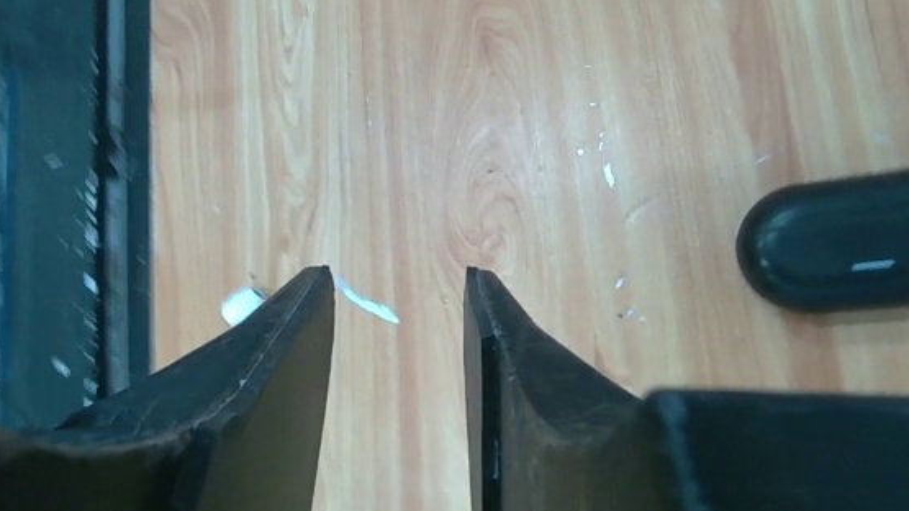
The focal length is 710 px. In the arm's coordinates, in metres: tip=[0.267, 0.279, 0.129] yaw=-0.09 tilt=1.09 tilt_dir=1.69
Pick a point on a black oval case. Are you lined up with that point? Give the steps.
Black oval case: at (870, 241)
Going straight down, the gripper lands at: (521, 304)
Gap right in the image ≈ 0.107 m
Gap up in the image ≈ 0.016 m
Image right, in the arm's axes = (cos(yaw), sin(yaw)) = (cos(-0.09), sin(-0.09)) = (0.996, -0.090)
Image up, in the arm's axes = (-sin(yaw), cos(yaw)) = (0.090, 0.996)
Move = gap right · image right + gap up · image up = 0.107 · (0.996, -0.090) + 0.016 · (0.090, 0.996) = (0.108, 0.006) m
Target = tip + move = (0.267, 0.279) + (0.108, 0.006) = (0.375, 0.285) m
Distance to move = √(0.108² + 0.006²) = 0.108 m
Lined up (within 0.02 m)? 0.108 ≥ 0.02, so no
